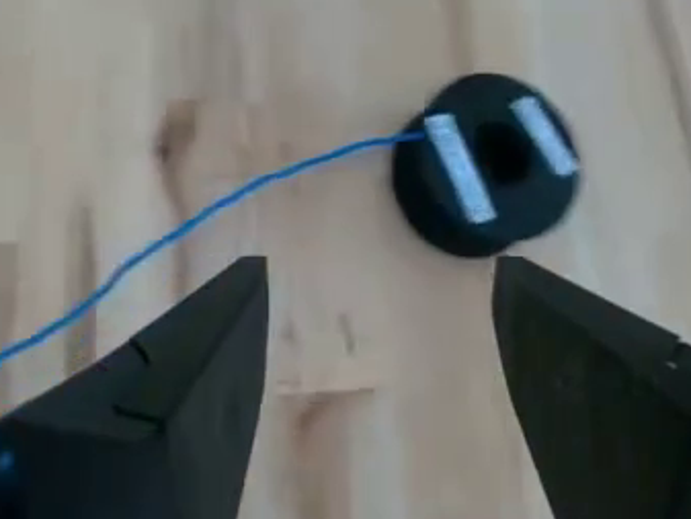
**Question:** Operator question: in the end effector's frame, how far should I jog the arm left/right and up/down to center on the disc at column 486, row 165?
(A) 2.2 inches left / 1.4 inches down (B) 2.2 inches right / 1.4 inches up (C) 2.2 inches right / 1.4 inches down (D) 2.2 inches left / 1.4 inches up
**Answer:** C

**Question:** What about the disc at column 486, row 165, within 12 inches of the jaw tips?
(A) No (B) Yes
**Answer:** B

